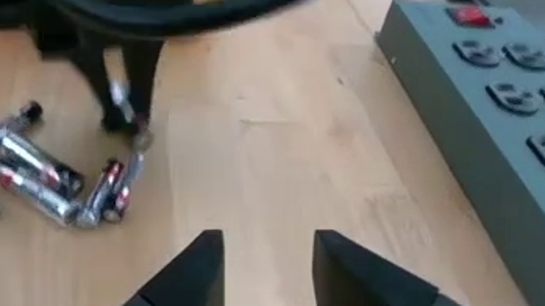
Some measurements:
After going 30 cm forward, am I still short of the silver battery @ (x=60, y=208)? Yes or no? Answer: no
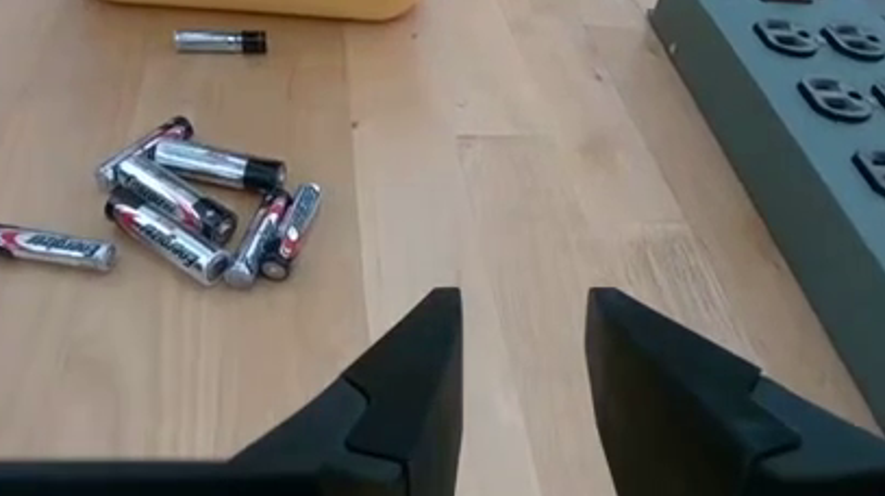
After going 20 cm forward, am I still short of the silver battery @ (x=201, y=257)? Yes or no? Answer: no
